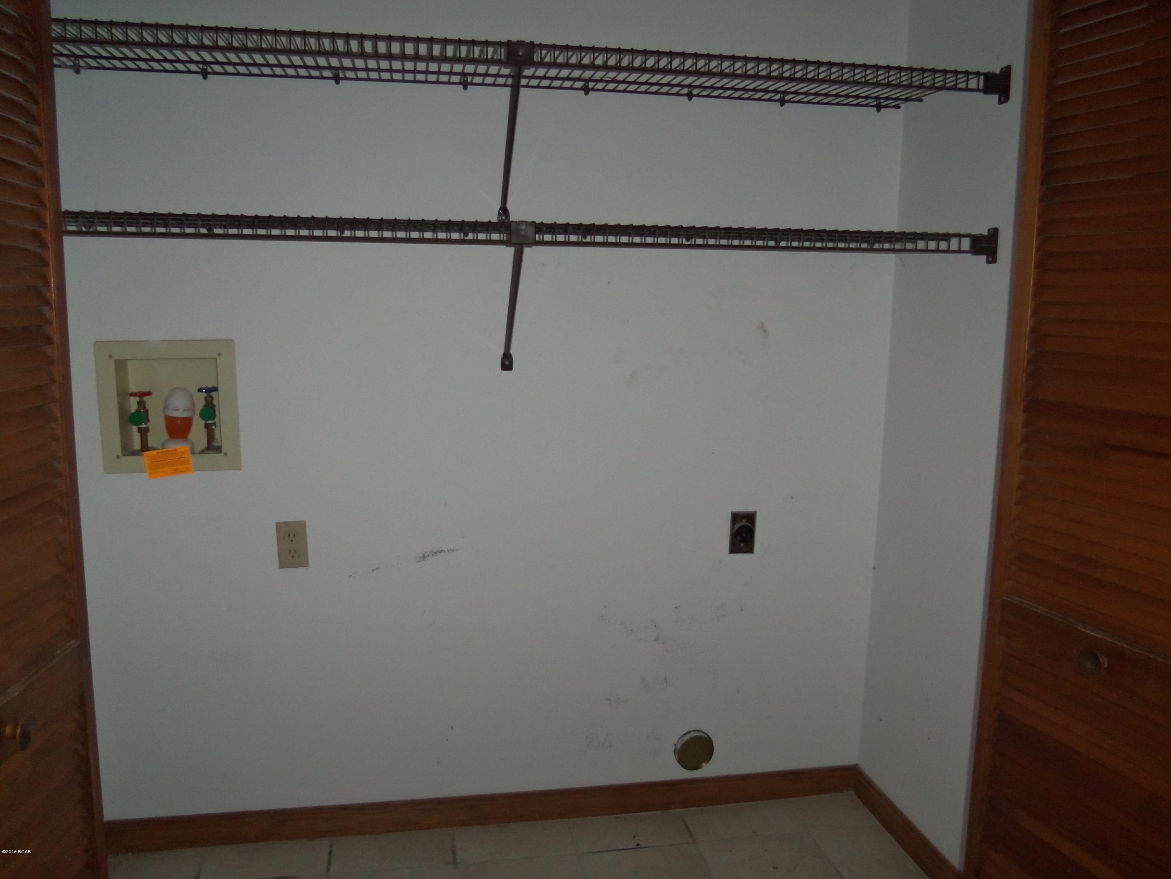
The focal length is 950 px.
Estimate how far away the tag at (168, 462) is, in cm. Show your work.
Edges: (145, 465), (191, 459)
True size: about 10.8 cm
Size in the image = sqrt((191 - 145)^2 + (465 - 459)^2) = 46 px
Distance from the camera = focal length * true size / size in the image = 950 * 10.8 / 46 = 223.0 cm
